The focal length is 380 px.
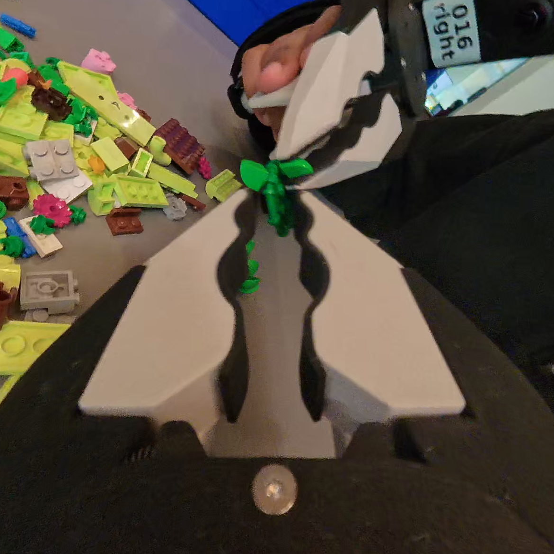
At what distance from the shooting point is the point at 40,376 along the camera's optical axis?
72 mm

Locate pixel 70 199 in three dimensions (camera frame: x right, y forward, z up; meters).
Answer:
(-0.089, 0.162, 0.035)

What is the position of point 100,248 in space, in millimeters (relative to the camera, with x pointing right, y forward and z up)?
(-78, 170, 14)

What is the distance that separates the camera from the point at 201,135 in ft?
0.917

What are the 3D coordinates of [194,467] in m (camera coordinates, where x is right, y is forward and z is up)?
(-0.011, 0.056, -0.025)

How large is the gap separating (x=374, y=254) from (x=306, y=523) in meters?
0.064

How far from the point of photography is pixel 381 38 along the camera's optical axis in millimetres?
174

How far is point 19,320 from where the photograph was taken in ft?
0.410

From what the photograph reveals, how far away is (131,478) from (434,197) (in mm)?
408

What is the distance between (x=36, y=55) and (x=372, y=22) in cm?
17.7

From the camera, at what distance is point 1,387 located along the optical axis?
0.122 m

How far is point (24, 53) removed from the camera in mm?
173

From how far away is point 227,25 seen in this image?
0.421 metres

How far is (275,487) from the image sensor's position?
5.6 centimetres

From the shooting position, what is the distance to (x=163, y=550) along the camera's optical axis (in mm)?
49

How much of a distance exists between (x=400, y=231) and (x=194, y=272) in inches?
12.58

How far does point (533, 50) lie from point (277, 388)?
0.223 metres
